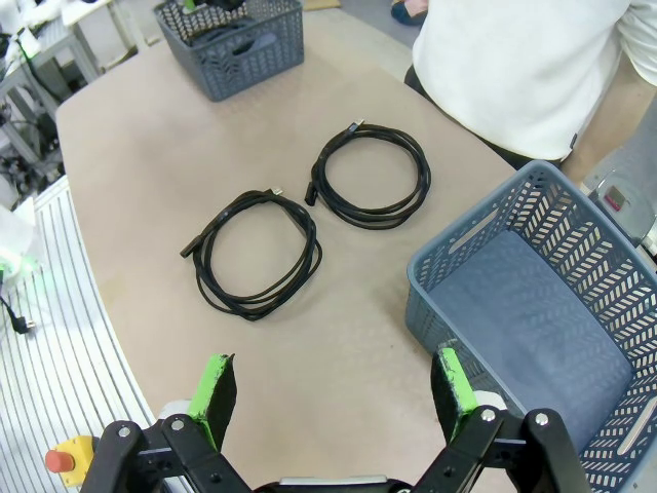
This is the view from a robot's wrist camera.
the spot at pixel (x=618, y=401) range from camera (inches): 13.2
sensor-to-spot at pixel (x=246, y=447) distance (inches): 14.2
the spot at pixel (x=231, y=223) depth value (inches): 19.4
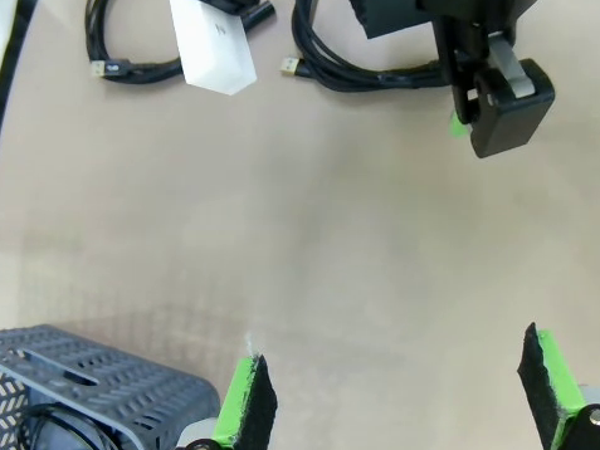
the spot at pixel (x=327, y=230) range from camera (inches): 12.7
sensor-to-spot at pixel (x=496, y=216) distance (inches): 11.7
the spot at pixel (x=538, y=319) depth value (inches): 11.3
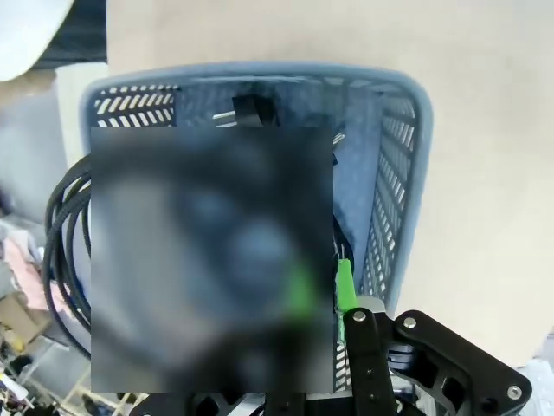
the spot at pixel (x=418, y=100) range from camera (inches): 5.5
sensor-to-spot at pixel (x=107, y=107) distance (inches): 7.9
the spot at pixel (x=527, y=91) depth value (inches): 8.5
